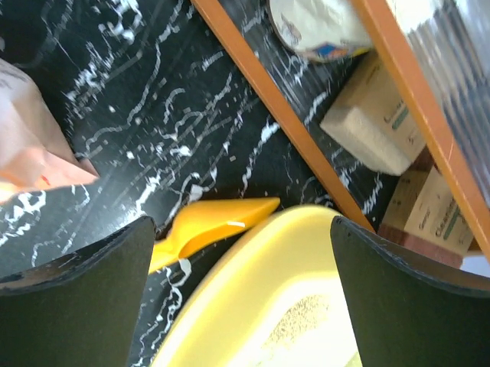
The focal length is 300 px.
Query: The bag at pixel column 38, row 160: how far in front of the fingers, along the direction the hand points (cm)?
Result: 5.2
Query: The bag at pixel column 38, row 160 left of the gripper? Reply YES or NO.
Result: YES
